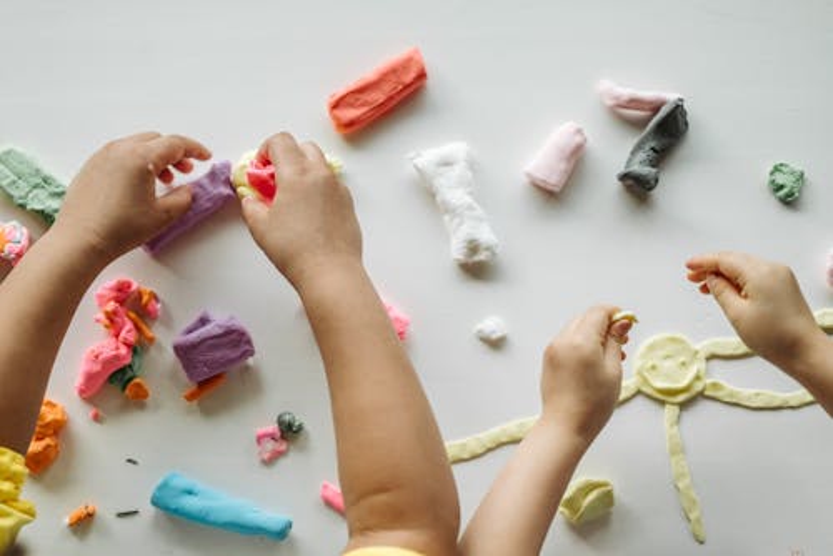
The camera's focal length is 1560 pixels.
the spot at (467, 202) camera range - 97.6 centimetres
the purple clay block at (200, 205) camera range - 97.5 centimetres
the lump of modeling clay at (215, 508) camera range - 94.9 centimetres
the black clay piece at (653, 147) camera range - 98.9 centimetres
the orange clay crumb at (45, 436) camera range - 95.3 centimetres
the yellow clay piece at (587, 500) camera range - 94.9 centimetres
camera range to the orange clay roll - 99.0 centimetres
